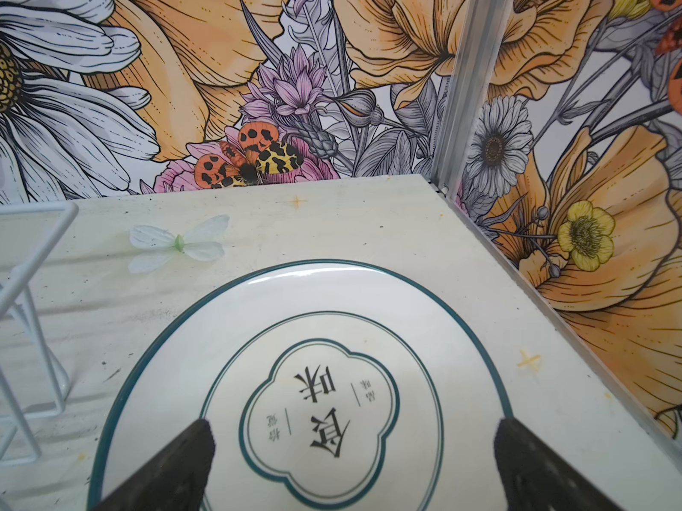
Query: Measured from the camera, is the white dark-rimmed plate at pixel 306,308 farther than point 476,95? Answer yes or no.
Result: No
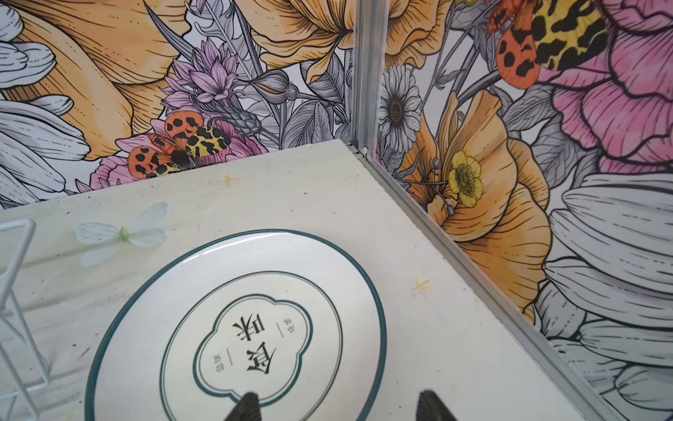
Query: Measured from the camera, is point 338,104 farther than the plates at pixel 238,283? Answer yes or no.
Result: Yes
